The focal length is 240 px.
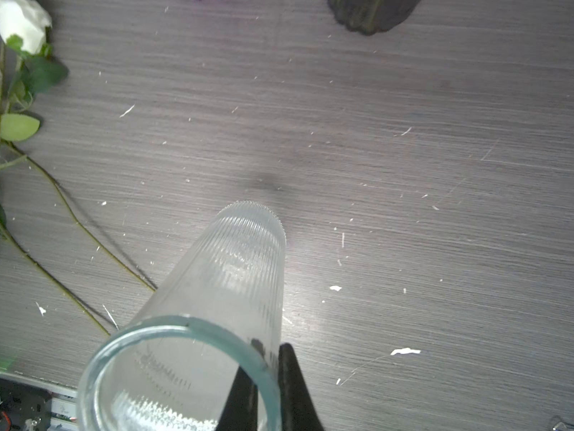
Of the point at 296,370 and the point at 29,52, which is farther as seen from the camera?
the point at 29,52

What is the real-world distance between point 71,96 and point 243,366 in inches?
15.53

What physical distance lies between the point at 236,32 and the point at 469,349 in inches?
17.81

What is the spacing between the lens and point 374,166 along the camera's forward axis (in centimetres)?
29.2

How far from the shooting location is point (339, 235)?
0.299m

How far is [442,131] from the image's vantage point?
286mm

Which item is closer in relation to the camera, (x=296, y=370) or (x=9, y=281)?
(x=296, y=370)

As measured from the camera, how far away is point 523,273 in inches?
11.66

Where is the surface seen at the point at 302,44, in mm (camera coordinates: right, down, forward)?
(17, -185, 283)

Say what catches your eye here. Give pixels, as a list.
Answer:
- tilted clear vase (237, 268)

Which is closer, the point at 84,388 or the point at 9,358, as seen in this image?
the point at 84,388

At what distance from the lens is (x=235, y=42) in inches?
11.22

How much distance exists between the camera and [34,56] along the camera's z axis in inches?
10.79

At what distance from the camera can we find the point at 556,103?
280 millimetres

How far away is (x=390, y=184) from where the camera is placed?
11.52 inches

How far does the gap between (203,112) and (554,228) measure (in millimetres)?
423

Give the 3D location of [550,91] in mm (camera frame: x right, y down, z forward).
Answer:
(280, -124, 279)

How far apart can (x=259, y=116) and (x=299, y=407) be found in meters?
0.281
